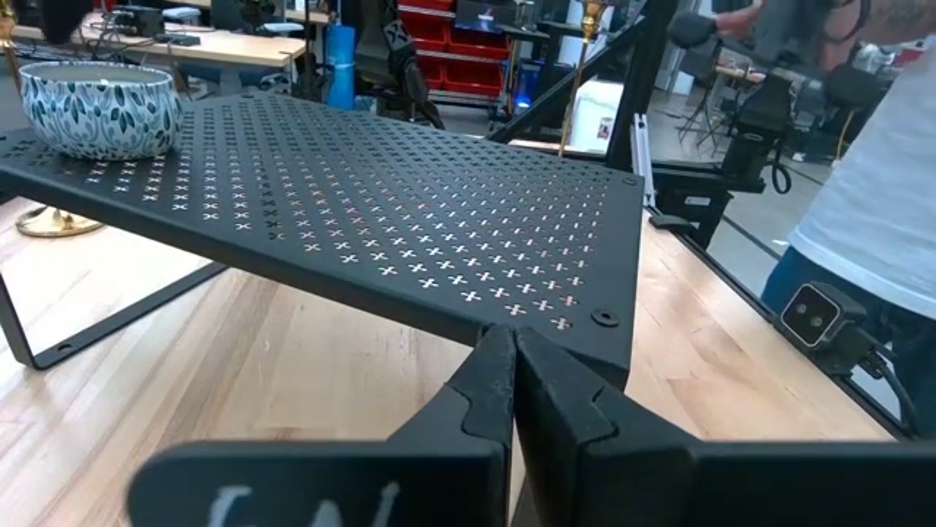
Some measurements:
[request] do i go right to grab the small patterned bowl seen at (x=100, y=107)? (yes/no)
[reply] no
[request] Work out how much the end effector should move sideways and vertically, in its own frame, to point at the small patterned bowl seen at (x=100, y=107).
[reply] left: 17.5 centimetres, up: 5.1 centimetres
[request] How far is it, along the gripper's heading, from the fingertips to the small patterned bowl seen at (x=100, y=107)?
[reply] 12.2 centimetres
